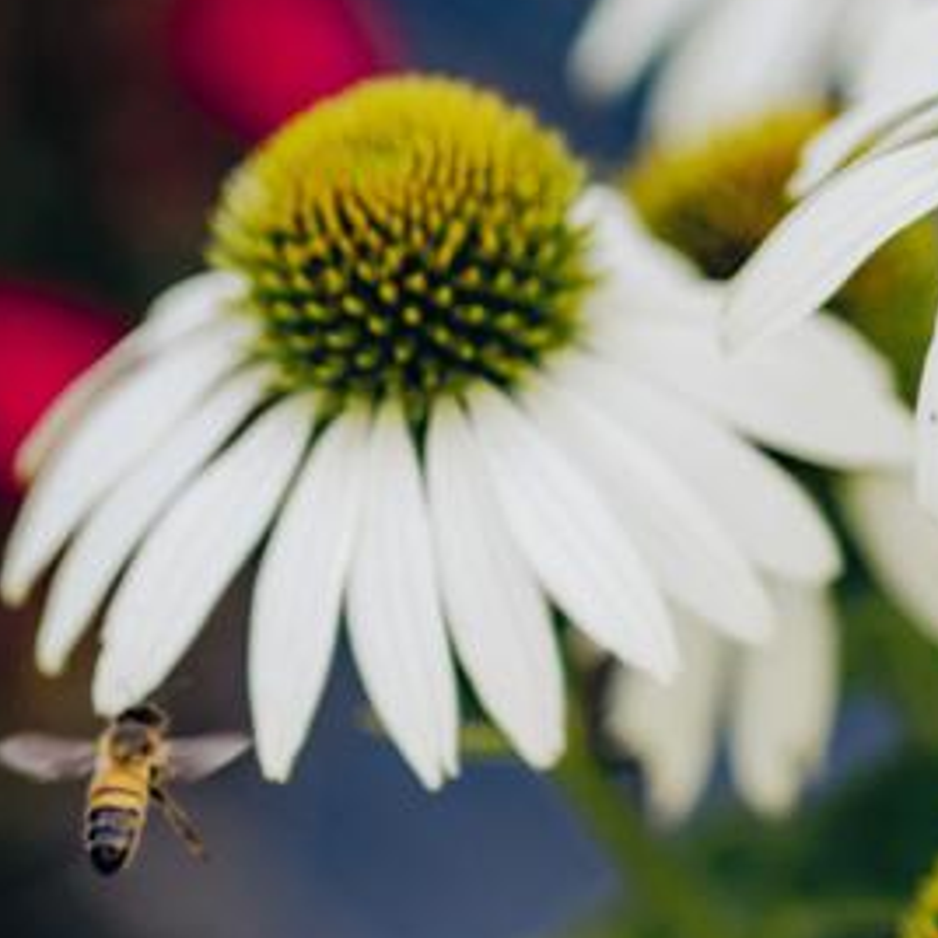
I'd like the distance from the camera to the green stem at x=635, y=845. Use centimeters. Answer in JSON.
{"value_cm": 39.6}
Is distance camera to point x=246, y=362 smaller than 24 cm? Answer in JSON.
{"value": false}
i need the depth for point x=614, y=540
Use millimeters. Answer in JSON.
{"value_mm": 367}
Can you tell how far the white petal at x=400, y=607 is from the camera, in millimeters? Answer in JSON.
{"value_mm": 365}
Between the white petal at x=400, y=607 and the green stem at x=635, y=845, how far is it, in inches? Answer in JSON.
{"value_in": 1.6}
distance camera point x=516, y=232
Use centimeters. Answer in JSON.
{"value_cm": 38.9}
